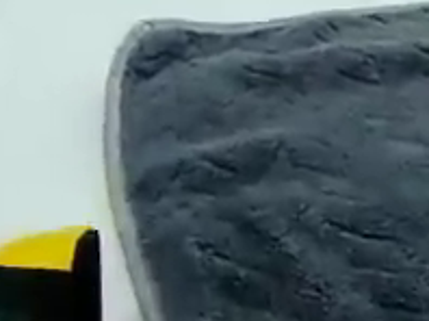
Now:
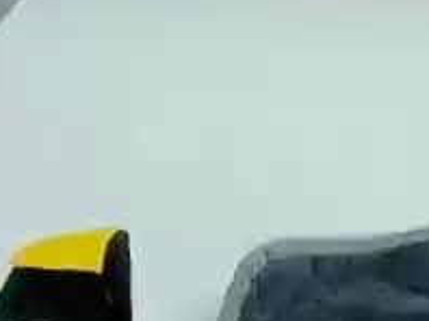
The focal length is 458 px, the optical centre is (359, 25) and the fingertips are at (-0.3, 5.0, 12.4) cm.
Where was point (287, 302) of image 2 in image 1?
[166, 57]
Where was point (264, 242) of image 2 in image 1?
[147, 19]
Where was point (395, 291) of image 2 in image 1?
[253, 52]
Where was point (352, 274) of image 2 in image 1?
[221, 46]
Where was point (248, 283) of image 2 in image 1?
[133, 42]
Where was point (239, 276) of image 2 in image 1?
[126, 40]
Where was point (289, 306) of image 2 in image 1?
[168, 61]
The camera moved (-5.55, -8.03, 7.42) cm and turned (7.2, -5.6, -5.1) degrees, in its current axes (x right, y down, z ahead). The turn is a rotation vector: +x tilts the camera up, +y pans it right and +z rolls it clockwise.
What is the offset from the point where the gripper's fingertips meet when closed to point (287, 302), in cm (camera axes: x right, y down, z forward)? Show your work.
In image 1: (166, 57)
Lens distortion: too large to triangulate
Estimated depth ~ 16.7 cm
Right of the camera ~ -3.1 cm
Down from the camera ~ 11.7 cm
From the fingertips = (right, down, depth) - fingertips = (-3.1, 11.7, 16.7) - (-0.3, 5.0, 12.4) = (-2.8, 6.7, 4.3) cm
If I closed now, would that point be between the fingertips? no
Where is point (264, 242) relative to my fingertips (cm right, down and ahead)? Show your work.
In image 1: (147, 19)
Lens distortion: too large to triangulate
Estimated depth ~ 22.6 cm
Right of the camera ~ -5.2 cm
Down from the camera ~ 11.8 cm
From the fingertips = (right, down, depth) - fingertips = (-5.2, 11.8, 22.6) - (-0.3, 5.0, 12.4) = (-4.9, 6.8, 10.2) cm
If I closed now, would that point be between the fingertips? no
